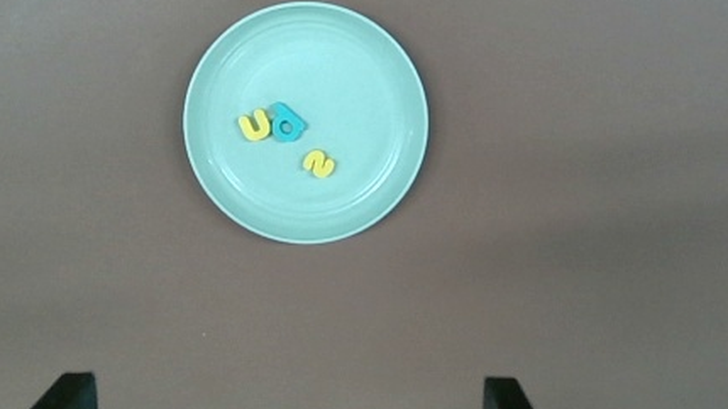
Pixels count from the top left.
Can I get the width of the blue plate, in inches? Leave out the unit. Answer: 7.8
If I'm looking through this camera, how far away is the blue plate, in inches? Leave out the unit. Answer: 21.2
